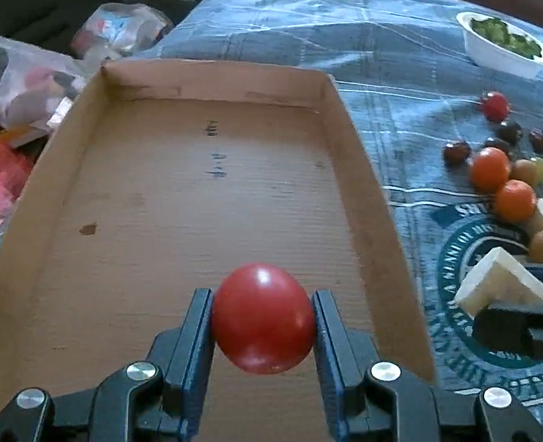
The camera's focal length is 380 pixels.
Depth-wise, of the point at (23, 268) and the point at (309, 53), the nearer is the point at (23, 268).
Seen from the camera, the point at (300, 223) lies at a depth of 24.1cm.
Of the point at (445, 36) and the point at (367, 157), the more distant from the viewpoint is the point at (445, 36).
A straight line from the point at (23, 268) to the point at (342, 435) would be 18.2cm long.
Out of the point at (342, 435) and the point at (235, 337), the one further from the camera is the point at (235, 337).
Between the point at (445, 36) and the point at (309, 53), the distance is 23.0cm.
The segment joining the point at (300, 223) and the point at (367, 157) has a length of 6.2cm.
